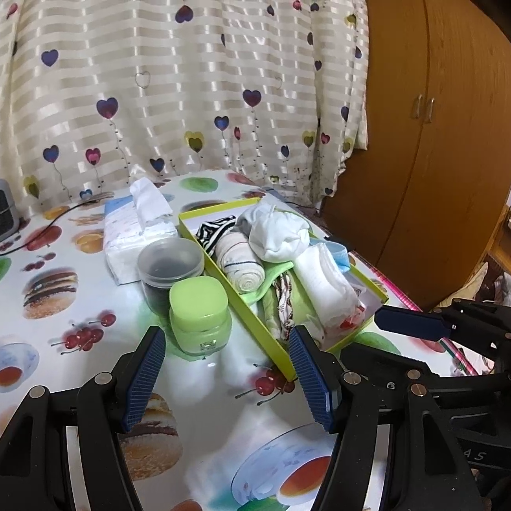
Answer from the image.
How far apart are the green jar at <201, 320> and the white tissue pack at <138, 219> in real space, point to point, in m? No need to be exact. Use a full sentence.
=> The segment joining the green jar at <201, 320> and the white tissue pack at <138, 219> has a length of 0.16 metres.
